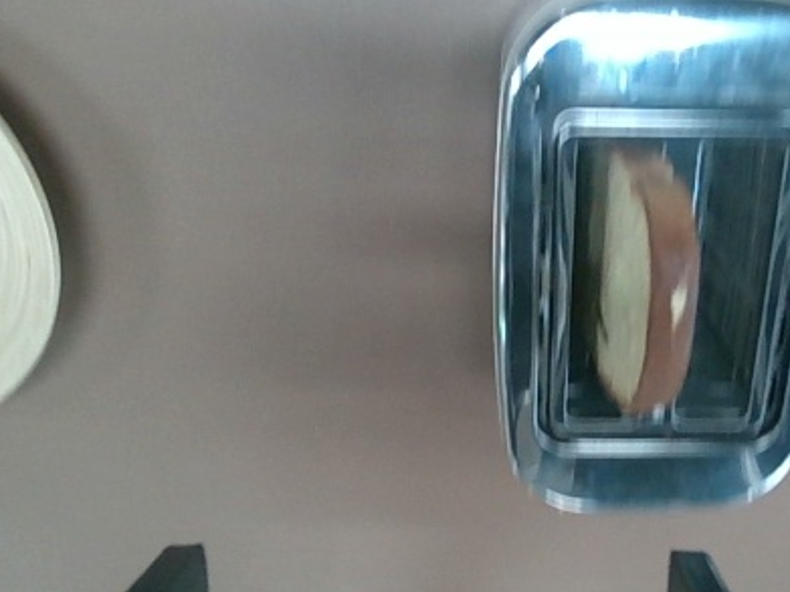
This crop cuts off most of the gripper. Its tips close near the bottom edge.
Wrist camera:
Question: What is the Euclidean distance from the gripper fingertips to the toaster seen at 534,201? (Unit: millimetres)
Answer: About 197 millimeters from the toaster seen at 534,201.

Question: What is the Euclidean distance from the gripper fingertips to the bread seen at 637,281? (Unit: millimetres)
Answer: About 169 millimeters from the bread seen at 637,281.

